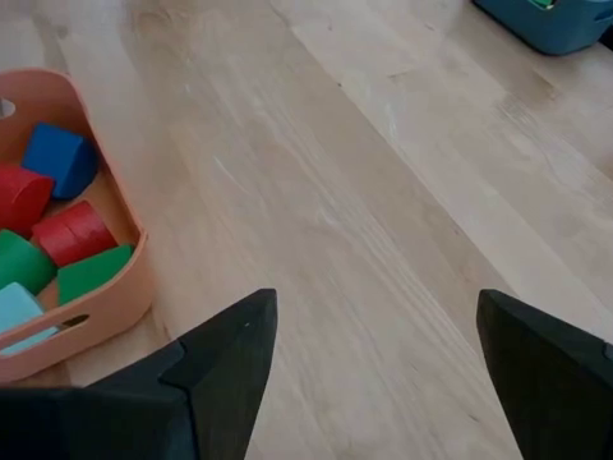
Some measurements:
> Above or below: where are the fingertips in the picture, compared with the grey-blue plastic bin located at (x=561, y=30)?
The fingertips appear below the grey-blue plastic bin located at (x=561, y=30) in the picture.
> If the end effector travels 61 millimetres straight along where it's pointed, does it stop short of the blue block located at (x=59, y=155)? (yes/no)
yes
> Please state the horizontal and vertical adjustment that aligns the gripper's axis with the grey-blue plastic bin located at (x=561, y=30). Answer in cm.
The alignment correction needed for the grey-blue plastic bin located at (x=561, y=30) in the end effector's frame is 19.2 centimetres to the right and 9.6 centimetres up.
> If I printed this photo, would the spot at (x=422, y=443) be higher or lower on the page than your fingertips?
The spot at (x=422, y=443) is lower in the photo.
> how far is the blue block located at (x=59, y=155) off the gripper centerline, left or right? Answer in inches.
6.8 inches to the left or so.
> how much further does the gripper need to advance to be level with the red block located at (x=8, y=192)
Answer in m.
Approx. 0.112 metres.
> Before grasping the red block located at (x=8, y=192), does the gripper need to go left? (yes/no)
yes
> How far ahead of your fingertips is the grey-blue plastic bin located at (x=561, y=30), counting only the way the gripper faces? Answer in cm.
32.5 centimetres along the approach axis.
